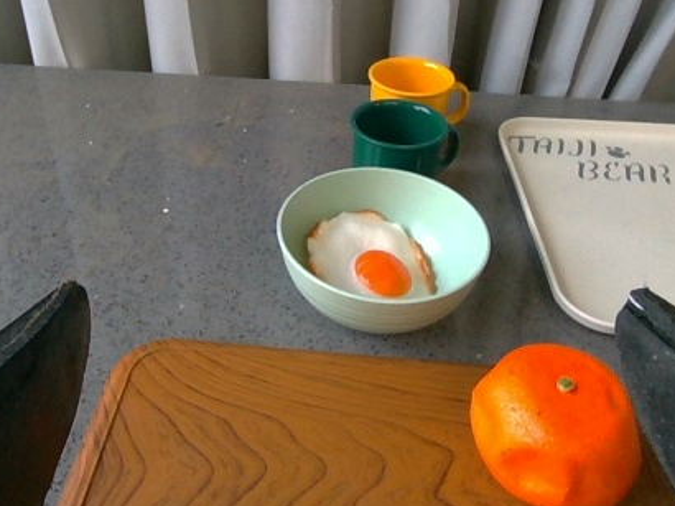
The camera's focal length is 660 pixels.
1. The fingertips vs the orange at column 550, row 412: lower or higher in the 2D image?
higher
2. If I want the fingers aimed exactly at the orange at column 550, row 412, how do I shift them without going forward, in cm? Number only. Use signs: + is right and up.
(10.4, -16.2)
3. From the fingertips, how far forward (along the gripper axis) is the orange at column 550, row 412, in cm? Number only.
11.3
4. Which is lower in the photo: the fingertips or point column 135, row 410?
point column 135, row 410
